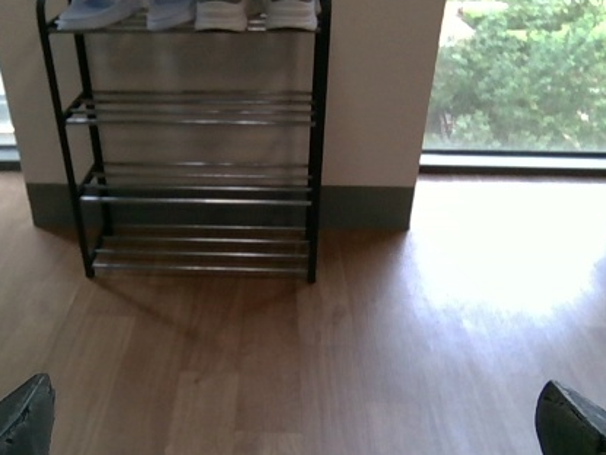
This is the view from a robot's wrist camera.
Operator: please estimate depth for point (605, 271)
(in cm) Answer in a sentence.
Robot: It's roughly 129 centimeters from the lens.
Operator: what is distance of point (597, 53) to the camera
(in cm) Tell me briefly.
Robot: Around 168 centimeters.
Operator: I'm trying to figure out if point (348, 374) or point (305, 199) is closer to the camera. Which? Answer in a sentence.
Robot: Point (348, 374) is nearer.
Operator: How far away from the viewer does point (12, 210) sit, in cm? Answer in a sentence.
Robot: Its depth is about 142 centimeters.
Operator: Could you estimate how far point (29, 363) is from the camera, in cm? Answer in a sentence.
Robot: It's 94 centimeters away.
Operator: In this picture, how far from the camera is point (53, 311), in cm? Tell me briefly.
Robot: Close to 107 centimeters.
